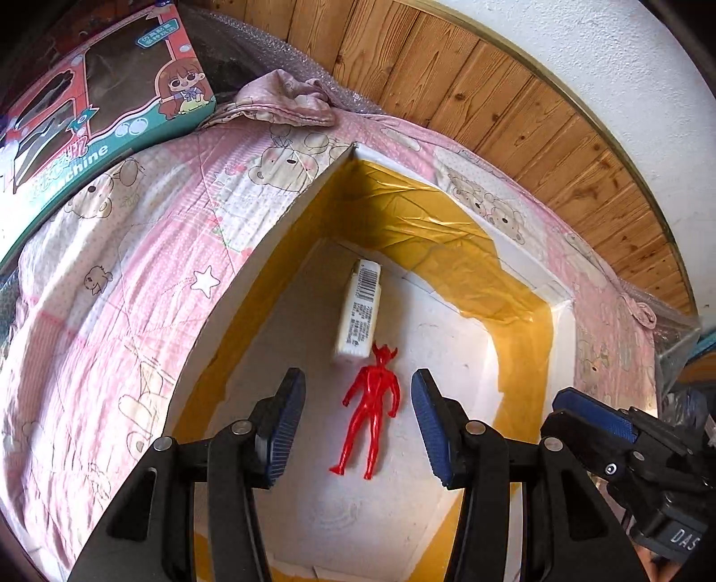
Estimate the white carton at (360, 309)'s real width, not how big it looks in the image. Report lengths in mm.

Probably around 25 mm.

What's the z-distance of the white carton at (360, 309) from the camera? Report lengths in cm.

It's about 19.8 cm away.

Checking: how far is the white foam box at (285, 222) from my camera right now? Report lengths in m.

Estimated at 0.139 m.

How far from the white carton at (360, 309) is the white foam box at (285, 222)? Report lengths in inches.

About 3.4 in apart.

